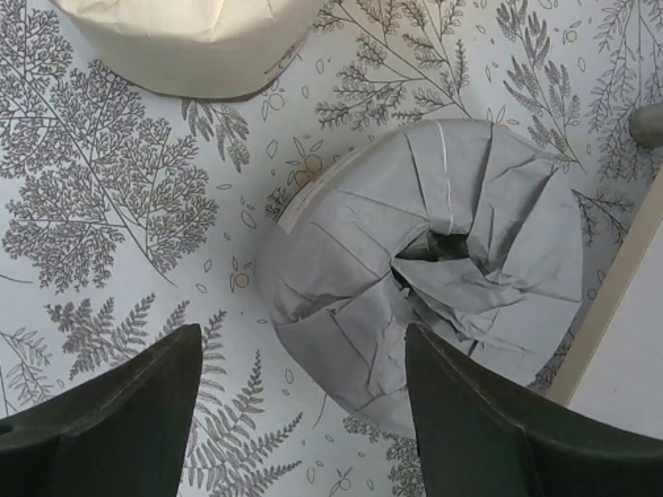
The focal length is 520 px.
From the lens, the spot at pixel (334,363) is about 0.17 m away.
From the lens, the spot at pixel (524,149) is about 0.18 m away.
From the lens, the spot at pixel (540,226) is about 0.17 m away.
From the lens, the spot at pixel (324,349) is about 0.16 m away.
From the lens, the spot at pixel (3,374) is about 0.25 m away.
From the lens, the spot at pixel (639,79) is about 0.31 m away.
